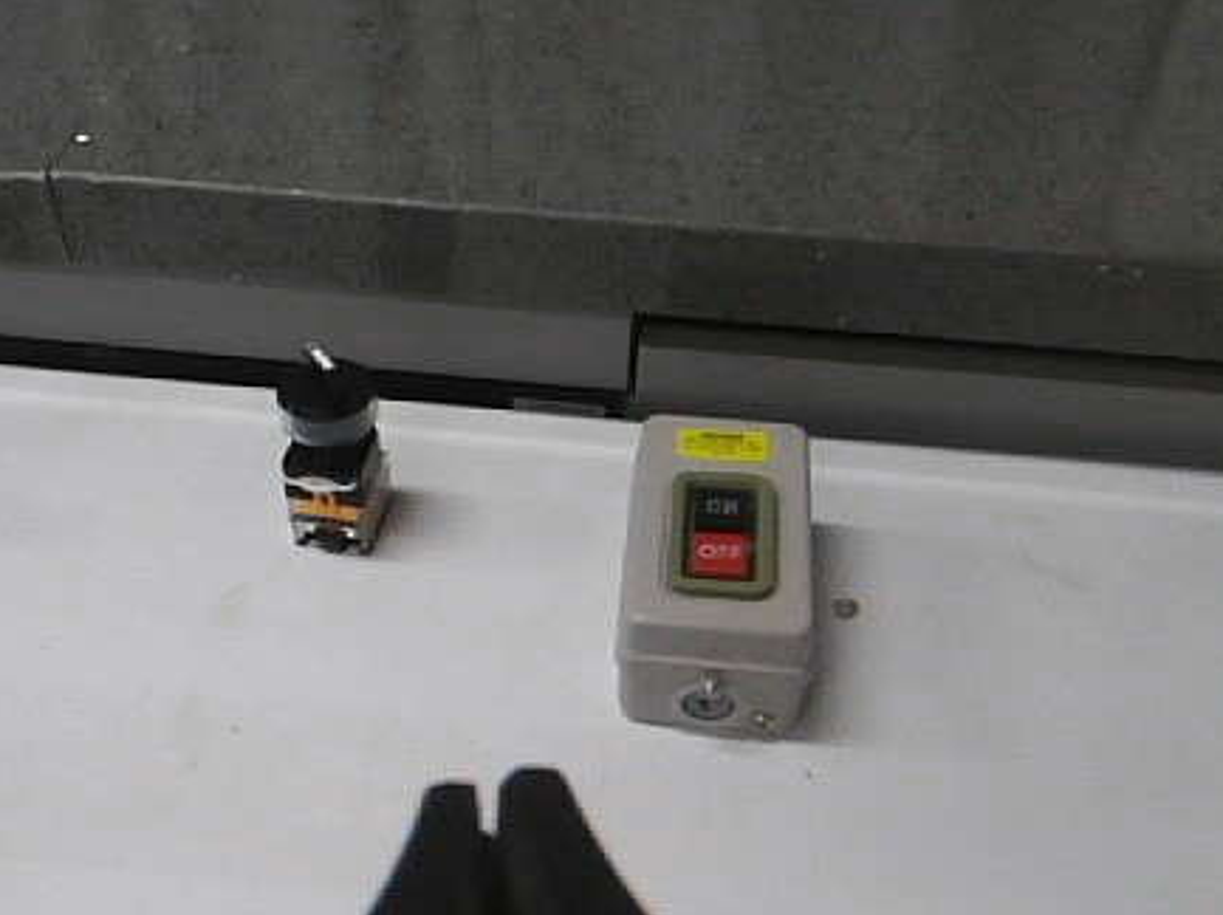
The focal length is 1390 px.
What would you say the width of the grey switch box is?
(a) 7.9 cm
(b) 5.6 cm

(b) 5.6 cm

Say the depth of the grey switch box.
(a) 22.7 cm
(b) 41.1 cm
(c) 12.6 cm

(b) 41.1 cm

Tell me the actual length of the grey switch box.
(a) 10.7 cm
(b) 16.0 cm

(a) 10.7 cm

